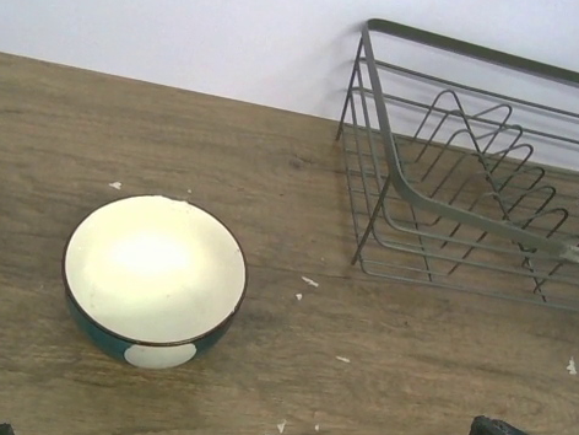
the small bowl near (153, 268) is the destination; in depth from the camera, the rack near (499, 151) goes closer
In this photo, the way the rack near (499, 151) must go, left or right, to reach the small bowl near (153, 268) is left.
Looking at the image, the small bowl near (153, 268) is positioned relative to the rack near (499, 151) in this vertical direction: down.
